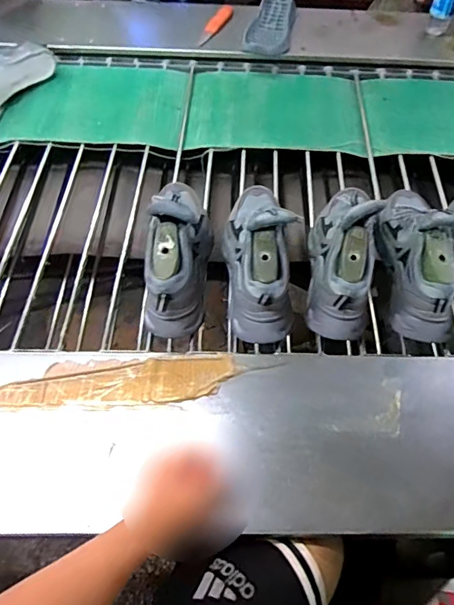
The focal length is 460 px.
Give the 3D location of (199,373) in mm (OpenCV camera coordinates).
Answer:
(-39, 104, 698)

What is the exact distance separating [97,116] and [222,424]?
759mm

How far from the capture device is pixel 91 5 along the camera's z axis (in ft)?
3.974

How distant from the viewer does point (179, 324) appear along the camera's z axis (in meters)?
0.752

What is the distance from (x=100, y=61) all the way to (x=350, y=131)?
25.37 inches

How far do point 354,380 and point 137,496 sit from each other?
1.101 ft

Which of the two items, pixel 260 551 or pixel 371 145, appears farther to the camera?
pixel 371 145

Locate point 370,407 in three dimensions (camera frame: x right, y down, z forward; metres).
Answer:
(0.209, 0.151, 0.667)

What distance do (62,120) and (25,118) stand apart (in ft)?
0.261

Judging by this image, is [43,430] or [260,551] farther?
[43,430]

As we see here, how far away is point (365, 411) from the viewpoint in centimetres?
66.4

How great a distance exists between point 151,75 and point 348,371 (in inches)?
34.37

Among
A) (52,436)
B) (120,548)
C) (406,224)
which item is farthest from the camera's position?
(406,224)

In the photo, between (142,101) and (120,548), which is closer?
(120,548)

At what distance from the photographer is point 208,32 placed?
1170mm

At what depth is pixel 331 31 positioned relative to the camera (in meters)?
1.142

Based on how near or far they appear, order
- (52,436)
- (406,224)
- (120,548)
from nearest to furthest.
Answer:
(120,548) < (52,436) < (406,224)

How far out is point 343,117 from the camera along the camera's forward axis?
1.031 meters

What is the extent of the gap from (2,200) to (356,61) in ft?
3.280

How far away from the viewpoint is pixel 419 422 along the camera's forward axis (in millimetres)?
654

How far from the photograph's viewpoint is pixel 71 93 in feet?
3.518

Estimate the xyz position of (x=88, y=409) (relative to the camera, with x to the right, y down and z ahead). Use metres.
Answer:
(-0.195, 0.150, 0.686)

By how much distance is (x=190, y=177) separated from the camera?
1.370 m
